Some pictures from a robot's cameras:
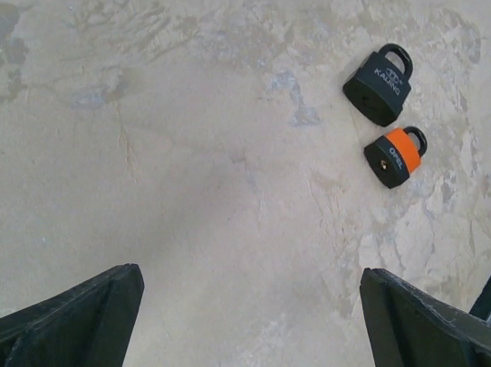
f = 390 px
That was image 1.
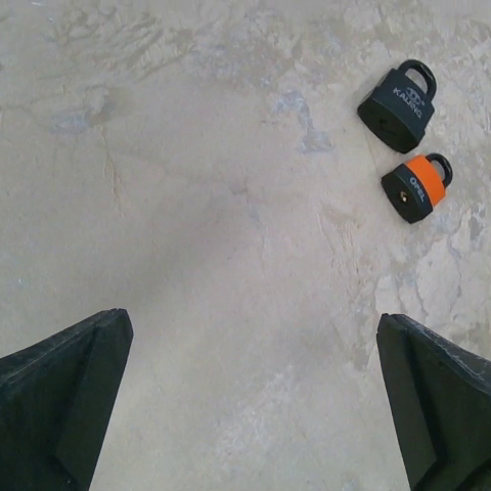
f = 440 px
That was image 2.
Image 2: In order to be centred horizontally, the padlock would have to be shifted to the left.
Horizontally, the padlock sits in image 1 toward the right.
